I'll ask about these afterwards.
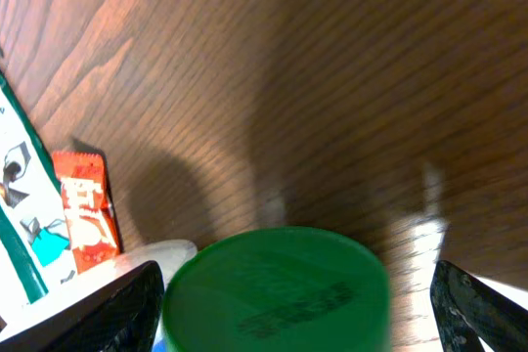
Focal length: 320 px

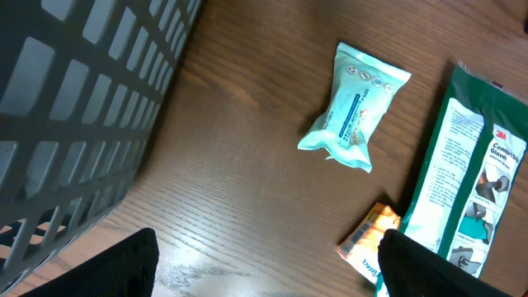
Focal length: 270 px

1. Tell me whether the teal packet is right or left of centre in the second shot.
Right
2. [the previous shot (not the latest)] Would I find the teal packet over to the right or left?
Left
